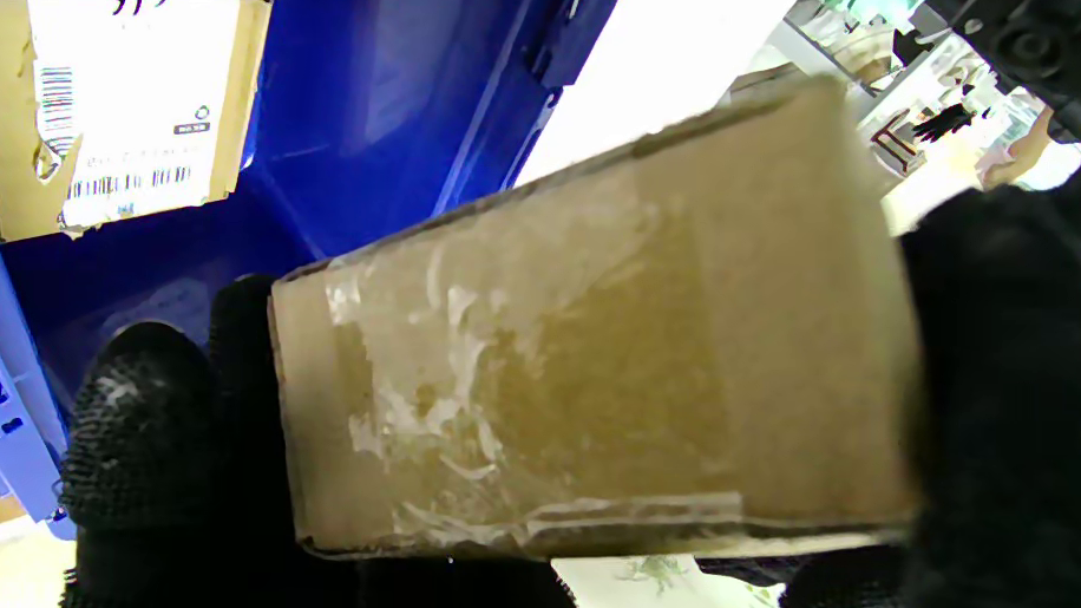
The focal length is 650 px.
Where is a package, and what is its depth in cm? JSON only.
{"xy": [597, 371], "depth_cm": 7.2}
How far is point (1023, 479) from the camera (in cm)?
5.4
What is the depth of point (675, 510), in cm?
7.0
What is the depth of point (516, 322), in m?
0.077
